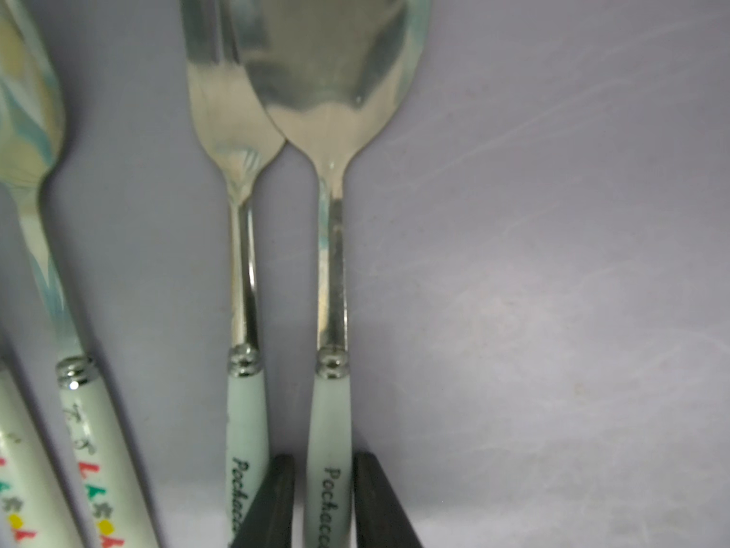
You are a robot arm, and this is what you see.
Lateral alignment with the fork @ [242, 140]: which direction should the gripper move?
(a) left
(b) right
(a) left
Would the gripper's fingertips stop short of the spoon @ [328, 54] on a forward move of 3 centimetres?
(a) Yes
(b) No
(b) No
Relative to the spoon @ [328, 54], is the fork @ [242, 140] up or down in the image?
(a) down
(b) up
(a) down
